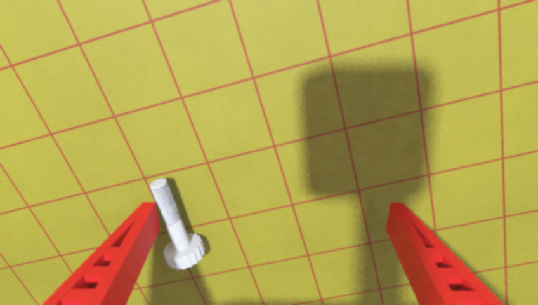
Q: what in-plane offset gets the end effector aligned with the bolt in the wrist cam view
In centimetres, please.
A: 3.3 cm to the left, then 1.2 cm down
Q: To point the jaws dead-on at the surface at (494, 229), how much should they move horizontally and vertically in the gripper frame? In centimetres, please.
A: 8.3 cm to the right, then 1.0 cm down
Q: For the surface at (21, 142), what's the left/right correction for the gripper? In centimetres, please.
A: 8.9 cm to the left
